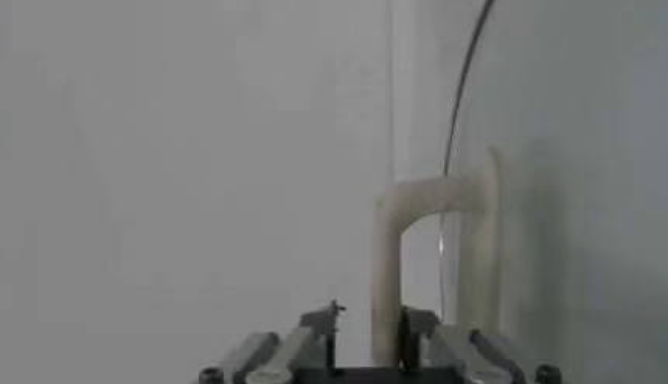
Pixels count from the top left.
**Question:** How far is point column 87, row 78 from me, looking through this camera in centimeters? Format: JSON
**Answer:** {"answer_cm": 50.0}

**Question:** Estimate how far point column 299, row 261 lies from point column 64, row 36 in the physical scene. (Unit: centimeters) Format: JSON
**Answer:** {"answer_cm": 32.0}

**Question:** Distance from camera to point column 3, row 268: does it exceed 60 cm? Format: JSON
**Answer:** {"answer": false}

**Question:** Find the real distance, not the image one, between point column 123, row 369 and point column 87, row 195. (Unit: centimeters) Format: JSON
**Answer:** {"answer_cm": 17.7}

